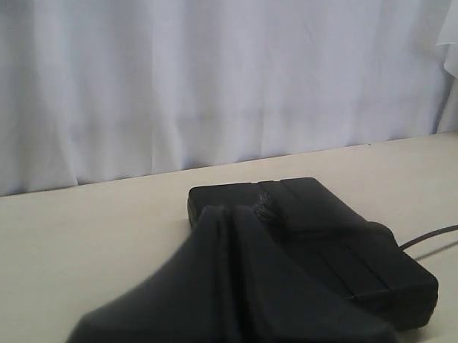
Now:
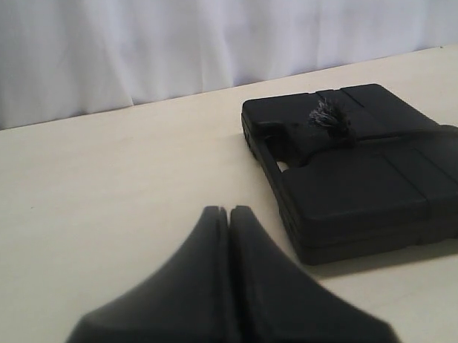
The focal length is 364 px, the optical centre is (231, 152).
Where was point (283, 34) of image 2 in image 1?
[230, 125]
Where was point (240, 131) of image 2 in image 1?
[186, 217]
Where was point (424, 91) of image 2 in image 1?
[354, 185]
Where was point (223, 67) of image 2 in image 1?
[173, 151]
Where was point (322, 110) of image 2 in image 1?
[262, 204]
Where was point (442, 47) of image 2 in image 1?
[369, 144]
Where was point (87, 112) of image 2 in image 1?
[27, 190]
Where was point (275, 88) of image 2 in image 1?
[222, 174]
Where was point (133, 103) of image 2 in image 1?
[78, 183]
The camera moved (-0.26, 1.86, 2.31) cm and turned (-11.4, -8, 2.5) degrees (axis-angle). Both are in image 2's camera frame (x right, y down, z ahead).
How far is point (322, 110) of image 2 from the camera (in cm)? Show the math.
In image 1: (262, 204)
Lens distortion: small
Corrected for the turn = (262, 204) rotated by (11.4, 8, -2.5) degrees = (315, 129)
Parallax in y = 129 - 110 = 19 px
Pixels from centre = 129 - 152 = -23 px
Depth = (focal length × move down - pixels from centre × move ahead) / parallax = (364 × 1.86 - (-23) × 2.31) / 19 = (677.04 - (-53.13)) / 19 = 730.17 / 19 = 38.4 cm
